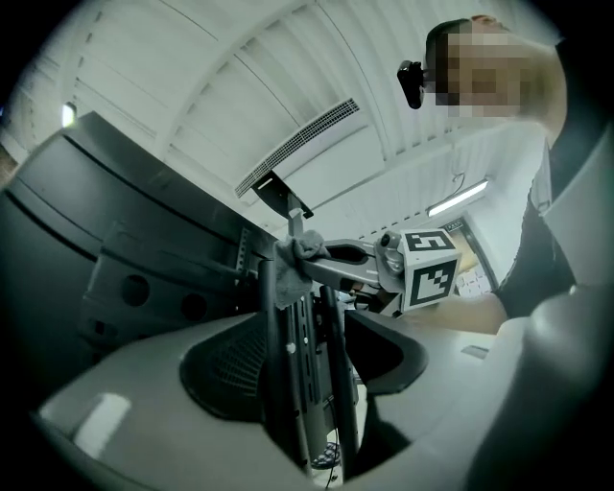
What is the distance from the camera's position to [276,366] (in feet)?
0.481

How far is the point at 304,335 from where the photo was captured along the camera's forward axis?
0.275 m

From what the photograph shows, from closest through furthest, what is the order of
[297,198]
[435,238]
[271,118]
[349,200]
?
[435,238]
[297,198]
[271,118]
[349,200]

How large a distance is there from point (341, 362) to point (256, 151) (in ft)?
5.495

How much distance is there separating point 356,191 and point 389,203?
0.926m

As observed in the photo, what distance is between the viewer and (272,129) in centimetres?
112.6

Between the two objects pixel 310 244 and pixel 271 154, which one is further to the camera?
pixel 271 154

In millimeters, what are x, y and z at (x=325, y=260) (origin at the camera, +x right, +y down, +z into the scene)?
(25, 22, 180)

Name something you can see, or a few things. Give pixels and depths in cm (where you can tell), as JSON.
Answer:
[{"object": "column", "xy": [307, 385]}, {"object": "cloth", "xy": [293, 260], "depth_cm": 18.0}]

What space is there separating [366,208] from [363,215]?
0.170 m

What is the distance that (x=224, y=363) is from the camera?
49 millimetres

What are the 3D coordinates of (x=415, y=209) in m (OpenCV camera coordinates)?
(2.095, -0.644, 2.334)

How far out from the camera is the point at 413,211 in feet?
7.809

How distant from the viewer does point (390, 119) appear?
1.062 meters

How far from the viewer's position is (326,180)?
1361 millimetres

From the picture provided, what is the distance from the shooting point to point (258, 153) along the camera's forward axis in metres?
1.306

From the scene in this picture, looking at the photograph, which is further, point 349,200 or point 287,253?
point 349,200

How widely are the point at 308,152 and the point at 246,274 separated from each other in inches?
47.99
